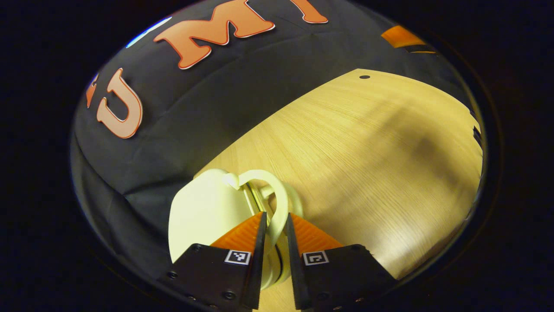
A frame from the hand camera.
the wooden table at (368, 143) depth: 10.2 inches
estimated depth of point (300, 77): 20.6 inches
spatial distance the wooden table at (368, 143) to point (339, 250): 10.9 inches
point (193, 91) depth from viewpoint: 14.8 inches
farther item, point (312, 246) vs point (356, 203): point (356, 203)
more distant of point (353, 144) / point (164, 170): point (164, 170)
